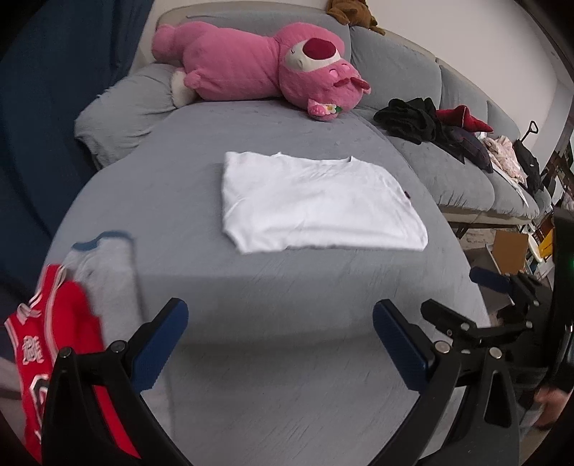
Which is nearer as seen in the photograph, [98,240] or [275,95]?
[98,240]

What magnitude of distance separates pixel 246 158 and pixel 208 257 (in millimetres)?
172

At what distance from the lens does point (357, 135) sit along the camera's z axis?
0.551 m

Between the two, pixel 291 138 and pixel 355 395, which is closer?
pixel 355 395

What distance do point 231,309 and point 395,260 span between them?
0.702ft

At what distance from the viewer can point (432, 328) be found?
0.696 feet

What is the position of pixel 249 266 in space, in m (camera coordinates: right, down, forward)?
(-0.035, 0.032, 0.238)

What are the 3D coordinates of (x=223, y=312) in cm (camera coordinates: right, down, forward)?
(-5.7, 7.4, 20.1)

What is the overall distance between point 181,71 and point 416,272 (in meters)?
0.789

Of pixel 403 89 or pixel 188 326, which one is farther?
pixel 403 89

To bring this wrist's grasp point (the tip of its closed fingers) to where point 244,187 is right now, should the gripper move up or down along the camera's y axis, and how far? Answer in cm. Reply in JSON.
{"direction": "up", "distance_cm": 10.2}

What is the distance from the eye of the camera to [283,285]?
9.01 inches

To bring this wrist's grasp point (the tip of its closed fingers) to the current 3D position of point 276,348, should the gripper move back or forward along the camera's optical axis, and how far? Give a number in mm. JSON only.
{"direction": "forward", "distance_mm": 56}

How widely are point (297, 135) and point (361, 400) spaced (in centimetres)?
51.0

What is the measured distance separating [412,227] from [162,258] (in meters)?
0.356

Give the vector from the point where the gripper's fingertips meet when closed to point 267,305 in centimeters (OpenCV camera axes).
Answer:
(-1.4, 3.4, 8.2)

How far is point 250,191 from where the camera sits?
0.283 m

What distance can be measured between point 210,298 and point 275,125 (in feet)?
1.487

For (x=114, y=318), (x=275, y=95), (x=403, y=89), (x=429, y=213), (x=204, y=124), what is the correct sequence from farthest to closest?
(x=403, y=89) → (x=275, y=95) → (x=204, y=124) → (x=429, y=213) → (x=114, y=318)

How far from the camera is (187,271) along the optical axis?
8.80 inches

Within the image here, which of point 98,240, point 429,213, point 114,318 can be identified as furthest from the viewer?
point 429,213

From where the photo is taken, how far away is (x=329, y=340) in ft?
0.645

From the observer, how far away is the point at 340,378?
0.568 feet

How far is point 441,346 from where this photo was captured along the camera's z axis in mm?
59

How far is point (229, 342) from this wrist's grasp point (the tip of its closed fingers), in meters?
0.096

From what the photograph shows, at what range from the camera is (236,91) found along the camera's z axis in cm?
57.8

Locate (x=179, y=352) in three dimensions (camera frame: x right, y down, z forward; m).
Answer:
(-0.095, 0.108, 0.170)
